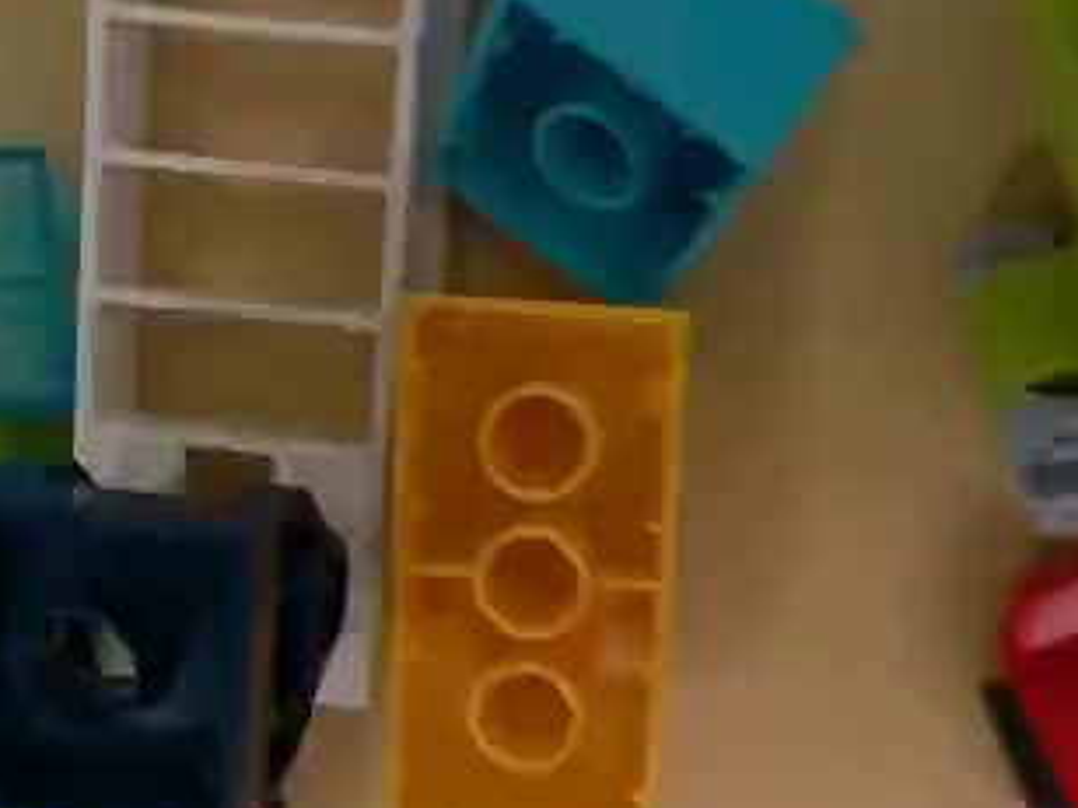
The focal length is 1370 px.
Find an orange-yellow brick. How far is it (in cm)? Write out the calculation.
Location: (533, 743)
Opposite edges: (385, 563), (671, 579)
Apparent size = √((671 - 385)² + (579 - 563)²) = 286 px
Real size ≈ 3.3 cm
Depth = focal length · real size / apparent size = 1370 · 3.3 / 286 = 15.8 cm
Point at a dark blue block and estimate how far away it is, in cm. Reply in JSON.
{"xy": [82, 764], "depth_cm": 14.0}
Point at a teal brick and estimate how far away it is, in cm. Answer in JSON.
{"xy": [691, 12], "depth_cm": 14.5}
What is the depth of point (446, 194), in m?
0.171
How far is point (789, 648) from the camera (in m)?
0.182
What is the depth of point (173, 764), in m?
0.139
